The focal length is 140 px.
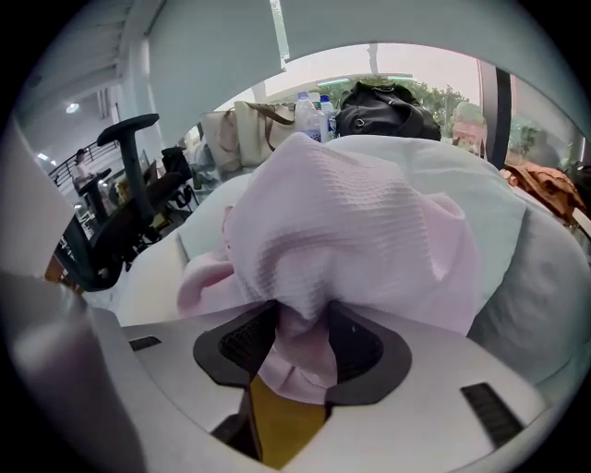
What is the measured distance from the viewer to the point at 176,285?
0.174 m

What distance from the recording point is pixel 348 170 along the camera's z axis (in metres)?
0.092

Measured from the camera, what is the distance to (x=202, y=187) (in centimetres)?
67.2

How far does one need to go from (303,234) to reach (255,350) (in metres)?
0.077

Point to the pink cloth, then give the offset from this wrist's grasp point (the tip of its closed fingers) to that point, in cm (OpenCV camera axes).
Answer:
[305,323], offset (0.8, 0.7, -1.9)

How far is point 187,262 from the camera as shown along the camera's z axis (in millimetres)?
206

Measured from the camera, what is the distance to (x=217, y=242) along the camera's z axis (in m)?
0.190

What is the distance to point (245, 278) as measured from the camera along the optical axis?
0.100m

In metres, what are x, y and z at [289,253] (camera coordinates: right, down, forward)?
(-0.009, 0.011, 0.092)

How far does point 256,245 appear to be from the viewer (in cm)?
9.4

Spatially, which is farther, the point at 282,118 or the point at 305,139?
the point at 282,118

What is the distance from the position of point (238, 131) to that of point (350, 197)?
1.761 ft

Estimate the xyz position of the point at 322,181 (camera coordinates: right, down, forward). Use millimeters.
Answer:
(12, -35, 84)

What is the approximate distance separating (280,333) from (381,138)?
33.9 cm

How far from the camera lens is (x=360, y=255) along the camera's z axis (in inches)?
3.20

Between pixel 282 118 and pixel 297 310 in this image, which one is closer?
pixel 297 310

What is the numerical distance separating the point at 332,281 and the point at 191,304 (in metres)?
0.135

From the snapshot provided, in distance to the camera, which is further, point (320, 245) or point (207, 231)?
point (207, 231)
